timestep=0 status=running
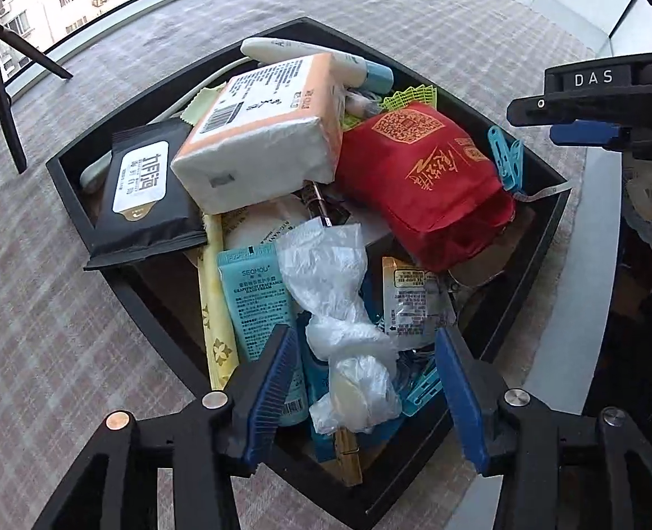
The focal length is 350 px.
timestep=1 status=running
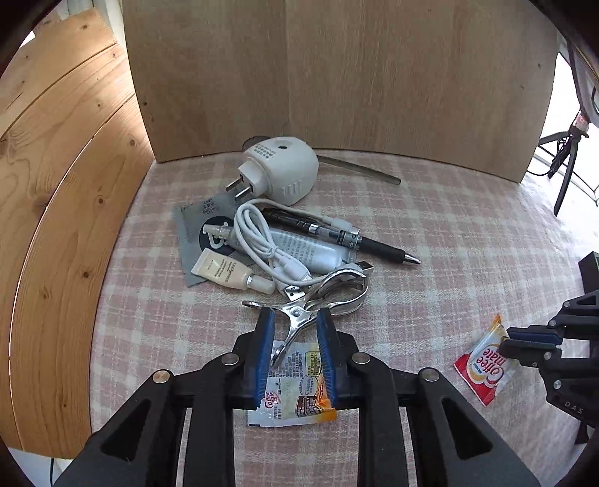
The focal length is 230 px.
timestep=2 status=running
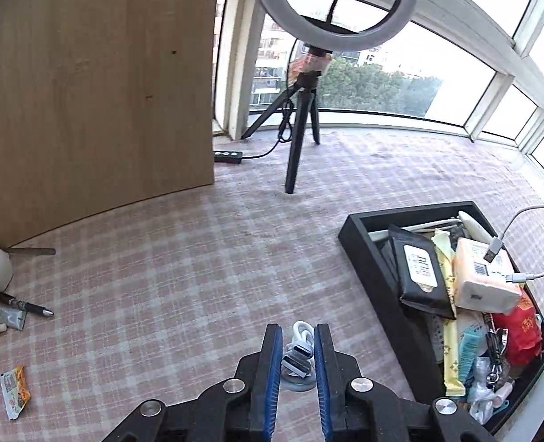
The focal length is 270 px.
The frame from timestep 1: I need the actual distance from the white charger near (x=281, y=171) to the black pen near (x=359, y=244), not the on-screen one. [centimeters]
Best guess: 8 cm.
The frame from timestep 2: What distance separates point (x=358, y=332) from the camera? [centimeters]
About 29 cm.
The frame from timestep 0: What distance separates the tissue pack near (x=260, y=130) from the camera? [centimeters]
About 15 cm.
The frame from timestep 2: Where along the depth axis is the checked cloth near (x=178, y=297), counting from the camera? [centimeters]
Looks like 29 cm.
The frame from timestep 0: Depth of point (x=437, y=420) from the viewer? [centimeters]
Roughly 17 cm.
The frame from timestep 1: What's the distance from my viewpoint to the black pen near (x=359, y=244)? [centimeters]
The camera is 17 cm from the black pen near (x=359, y=244).
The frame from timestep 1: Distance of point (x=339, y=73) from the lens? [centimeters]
Its depth is about 16 cm.
